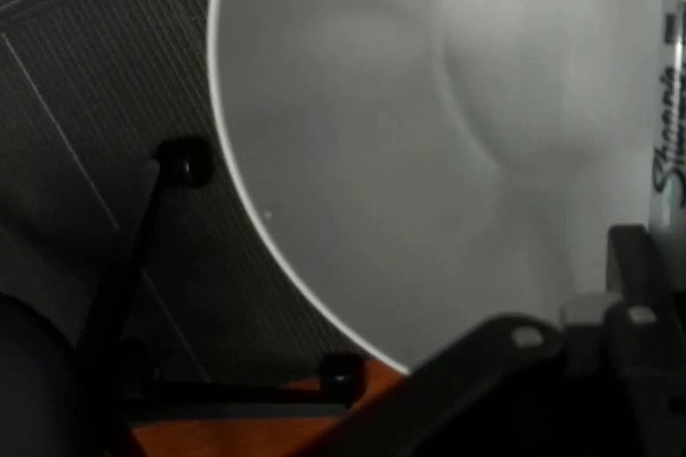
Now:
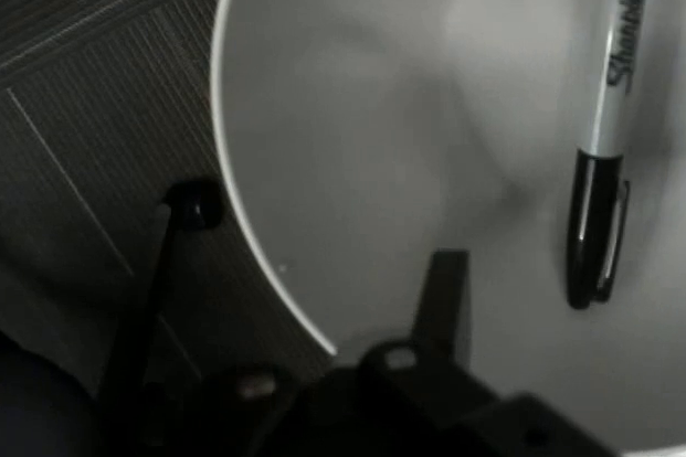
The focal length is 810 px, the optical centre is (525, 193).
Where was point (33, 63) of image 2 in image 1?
[29, 9]
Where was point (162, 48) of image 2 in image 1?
[161, 2]
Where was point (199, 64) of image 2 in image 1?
[197, 22]
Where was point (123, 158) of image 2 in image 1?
[114, 111]
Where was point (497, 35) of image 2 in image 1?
[493, 2]
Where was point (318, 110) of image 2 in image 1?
[312, 62]
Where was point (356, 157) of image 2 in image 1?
[346, 111]
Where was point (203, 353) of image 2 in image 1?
[184, 312]
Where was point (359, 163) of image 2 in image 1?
[349, 118]
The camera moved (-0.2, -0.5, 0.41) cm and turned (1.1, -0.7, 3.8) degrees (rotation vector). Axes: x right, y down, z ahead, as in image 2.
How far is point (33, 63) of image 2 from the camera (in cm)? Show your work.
Match in image 1: (29, 9)
Lens distortion: small
Without the rotation = (29, 9) rotated by (-1.1, 0.7, -3.8) degrees = (34, 59)
Disparity in y = 59 - 63 = -4 px, too small to triangulate
Estimated depth ≈ 103.3 cm
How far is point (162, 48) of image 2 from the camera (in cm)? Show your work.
Match in image 1: (161, 2)
Lens distortion: small
Without the rotation = (161, 2) rotated by (-1.1, 0.7, -3.8) degrees = (163, 43)
Disparity in y = 43 - 48 = -5 px, too small to triangulate
Estimated depth ≈ 101.3 cm
